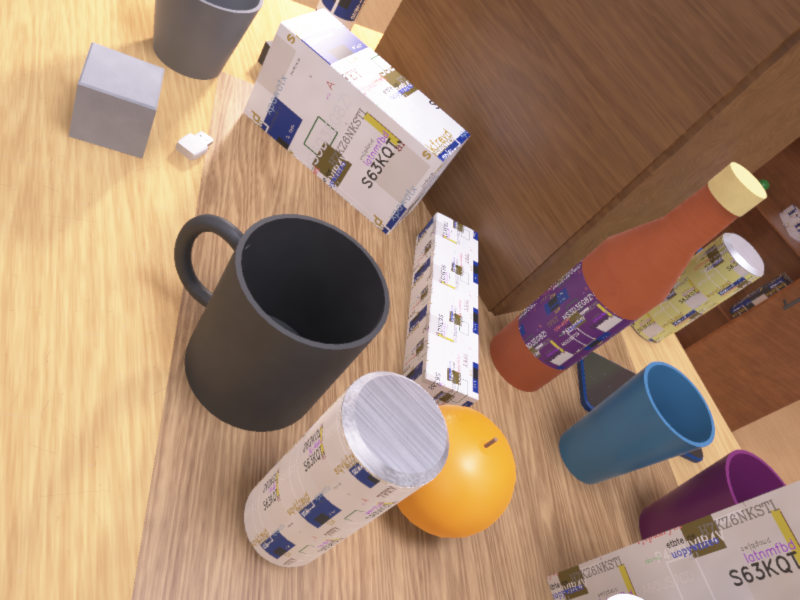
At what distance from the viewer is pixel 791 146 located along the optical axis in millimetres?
2141

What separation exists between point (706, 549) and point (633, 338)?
350 mm

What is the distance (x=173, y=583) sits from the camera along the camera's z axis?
0.984 feet

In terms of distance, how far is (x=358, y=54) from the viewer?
1.656 ft

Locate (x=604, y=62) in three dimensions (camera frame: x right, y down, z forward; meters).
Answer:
(0.148, -0.172, 0.438)

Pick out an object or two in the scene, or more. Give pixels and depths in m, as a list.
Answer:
- box [352, 118]: 0.490 m
- plug [194, 145]: 0.469 m

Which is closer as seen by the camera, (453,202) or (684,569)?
(684,569)

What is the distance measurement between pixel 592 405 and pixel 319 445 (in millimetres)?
343

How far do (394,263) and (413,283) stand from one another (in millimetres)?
25

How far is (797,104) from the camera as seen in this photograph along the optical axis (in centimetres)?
44.2

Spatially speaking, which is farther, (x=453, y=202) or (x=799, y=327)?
(x=799, y=327)

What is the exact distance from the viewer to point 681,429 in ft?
1.50

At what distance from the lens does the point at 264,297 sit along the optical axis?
1.321ft

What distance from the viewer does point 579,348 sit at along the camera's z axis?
464mm

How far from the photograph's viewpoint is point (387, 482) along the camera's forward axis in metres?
0.24

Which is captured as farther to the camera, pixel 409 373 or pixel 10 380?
pixel 409 373

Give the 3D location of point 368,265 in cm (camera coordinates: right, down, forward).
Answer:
(-1.9, -2.0, 35.8)

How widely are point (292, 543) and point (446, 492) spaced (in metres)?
0.09
